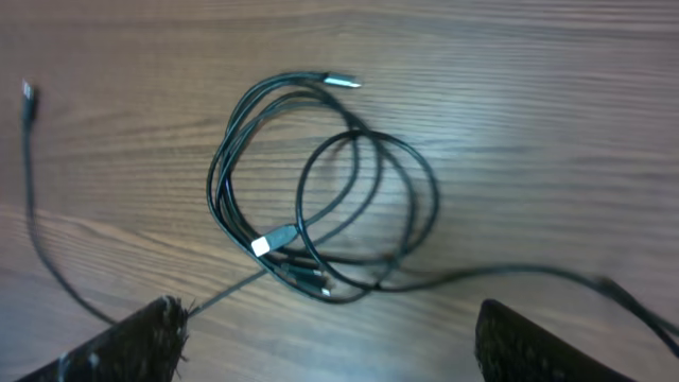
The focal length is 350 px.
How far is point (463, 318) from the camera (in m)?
0.27
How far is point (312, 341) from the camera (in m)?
0.30
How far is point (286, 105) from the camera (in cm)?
30.5
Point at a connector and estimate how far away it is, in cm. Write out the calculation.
Location: (279, 238)
Edge pixels: (253, 250), (295, 229)
Apparent size = √((295 − 253)² + (250 − 229)²) = 47 px
True size ≈ 4.2 cm
Depth = focal length × true size / apparent size = 350 × 4.2 / 47 = 31.3 cm
